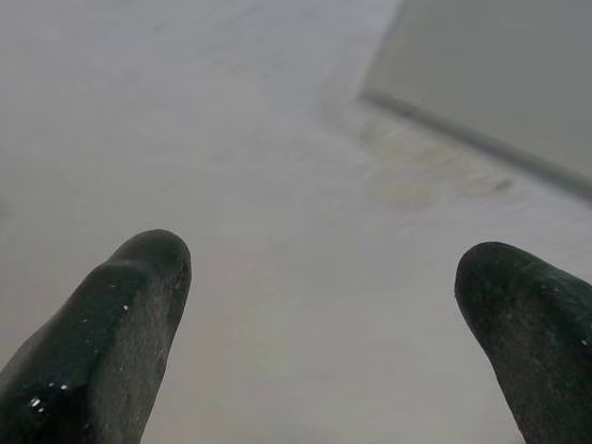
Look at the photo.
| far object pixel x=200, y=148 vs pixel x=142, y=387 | pixel x=200, y=148 |
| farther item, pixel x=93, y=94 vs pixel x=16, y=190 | pixel x=16, y=190 |
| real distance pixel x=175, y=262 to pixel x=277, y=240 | 16.7 centimetres |
